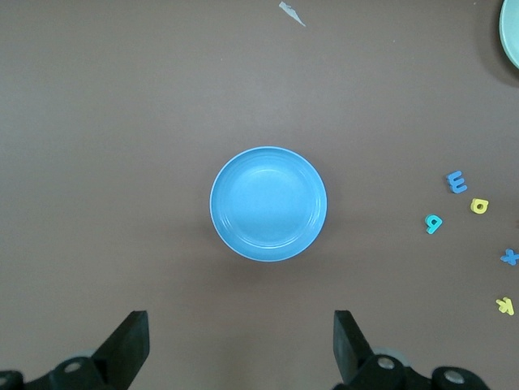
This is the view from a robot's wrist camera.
What advance is still needed to bring the fingertips level with the blue plate at pixel x=268, y=203? -> 387 millimetres.
Relative to the gripper, how far over to the left or right is the blue plate at pixel x=268, y=203? -> 20 millimetres right.
